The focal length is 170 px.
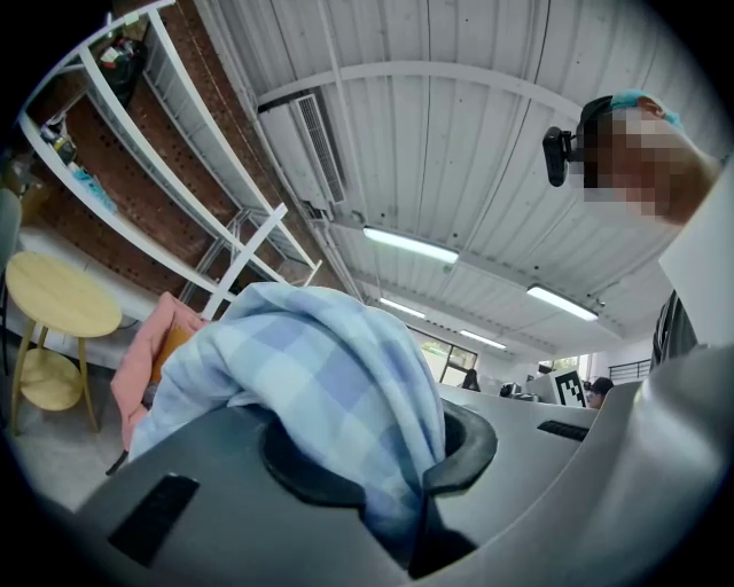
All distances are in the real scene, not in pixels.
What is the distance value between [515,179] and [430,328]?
5.123 m

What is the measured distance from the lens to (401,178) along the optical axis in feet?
5.456

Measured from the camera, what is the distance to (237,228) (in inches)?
60.99

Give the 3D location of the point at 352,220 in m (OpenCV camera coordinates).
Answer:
(-0.284, -1.147, 2.603)

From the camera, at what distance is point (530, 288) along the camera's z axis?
1655mm

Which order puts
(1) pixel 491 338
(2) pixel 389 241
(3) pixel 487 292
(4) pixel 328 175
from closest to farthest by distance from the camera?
(4) pixel 328 175 < (2) pixel 389 241 < (3) pixel 487 292 < (1) pixel 491 338

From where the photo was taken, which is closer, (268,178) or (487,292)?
(268,178)

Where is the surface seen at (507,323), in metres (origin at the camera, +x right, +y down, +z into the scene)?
(3.136, 0.702, 3.354)

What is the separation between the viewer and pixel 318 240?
10.097 feet

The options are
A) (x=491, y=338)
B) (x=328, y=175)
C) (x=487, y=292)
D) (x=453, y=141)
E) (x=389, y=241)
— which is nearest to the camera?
(x=453, y=141)

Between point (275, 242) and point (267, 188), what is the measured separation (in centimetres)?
71.3

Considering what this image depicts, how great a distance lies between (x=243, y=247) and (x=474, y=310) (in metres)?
4.147

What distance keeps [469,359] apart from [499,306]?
3.193 m

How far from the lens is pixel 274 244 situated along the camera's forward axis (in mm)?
2198

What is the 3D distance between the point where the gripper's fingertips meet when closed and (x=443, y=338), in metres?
6.082

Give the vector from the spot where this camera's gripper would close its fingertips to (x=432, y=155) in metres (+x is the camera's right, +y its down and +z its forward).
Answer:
(0.563, -1.325, 1.187)

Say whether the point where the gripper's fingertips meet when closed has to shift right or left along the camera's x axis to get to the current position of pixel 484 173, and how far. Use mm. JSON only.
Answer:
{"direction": "right", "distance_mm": 1018}

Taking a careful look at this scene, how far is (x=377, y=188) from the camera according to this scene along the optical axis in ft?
6.296

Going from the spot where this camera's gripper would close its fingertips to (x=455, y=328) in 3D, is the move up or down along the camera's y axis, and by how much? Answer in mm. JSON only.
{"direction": "down", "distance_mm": 1055}

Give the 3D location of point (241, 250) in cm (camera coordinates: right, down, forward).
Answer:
(-110.4, -36.7, 126.2)

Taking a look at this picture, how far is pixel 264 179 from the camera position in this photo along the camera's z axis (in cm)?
169.2

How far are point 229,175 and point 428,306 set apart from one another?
406.5 cm

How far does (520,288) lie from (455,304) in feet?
6.000

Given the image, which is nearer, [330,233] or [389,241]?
[389,241]

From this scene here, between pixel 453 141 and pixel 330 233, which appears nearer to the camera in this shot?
pixel 453 141

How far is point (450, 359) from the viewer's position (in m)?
5.342

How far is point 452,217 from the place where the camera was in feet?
5.997
